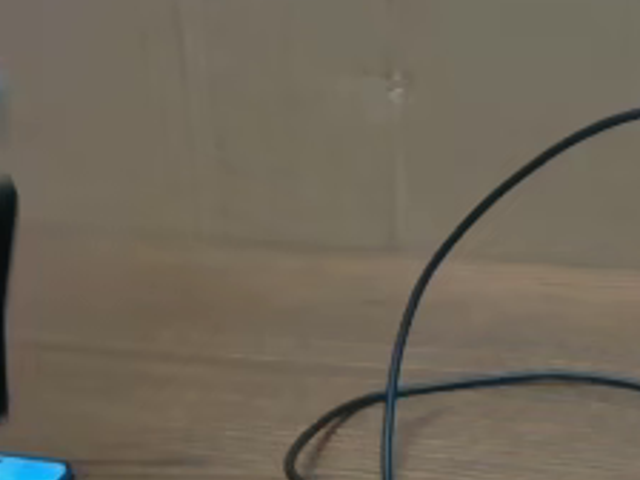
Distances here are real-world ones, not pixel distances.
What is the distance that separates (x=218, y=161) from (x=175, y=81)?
0.198ft

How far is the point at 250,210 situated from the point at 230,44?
11.5 cm

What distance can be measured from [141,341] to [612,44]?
332 millimetres

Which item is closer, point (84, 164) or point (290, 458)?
point (290, 458)

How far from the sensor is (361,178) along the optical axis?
644 millimetres

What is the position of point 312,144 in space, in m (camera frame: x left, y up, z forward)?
(0.002, 0.064, 0.648)

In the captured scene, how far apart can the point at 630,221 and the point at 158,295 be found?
1.011 feet

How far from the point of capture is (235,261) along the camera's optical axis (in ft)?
2.164

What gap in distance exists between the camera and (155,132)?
0.687 m

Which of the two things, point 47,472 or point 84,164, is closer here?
point 47,472

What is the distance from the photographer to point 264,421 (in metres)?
0.468

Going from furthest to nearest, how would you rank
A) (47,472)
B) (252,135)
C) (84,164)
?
(84,164) > (252,135) > (47,472)

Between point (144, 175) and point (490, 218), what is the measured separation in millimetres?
253

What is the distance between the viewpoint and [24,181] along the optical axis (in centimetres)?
74.0

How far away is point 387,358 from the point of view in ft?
1.692

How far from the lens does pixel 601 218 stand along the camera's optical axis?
59.3cm

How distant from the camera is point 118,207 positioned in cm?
71.8

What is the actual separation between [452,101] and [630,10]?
126 mm

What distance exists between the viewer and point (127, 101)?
0.685 meters

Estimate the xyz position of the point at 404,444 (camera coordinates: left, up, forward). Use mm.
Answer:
(-41, -97, 437)

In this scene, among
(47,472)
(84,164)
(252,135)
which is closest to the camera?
(47,472)

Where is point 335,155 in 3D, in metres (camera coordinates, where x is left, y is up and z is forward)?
(-0.013, 0.057, 0.645)
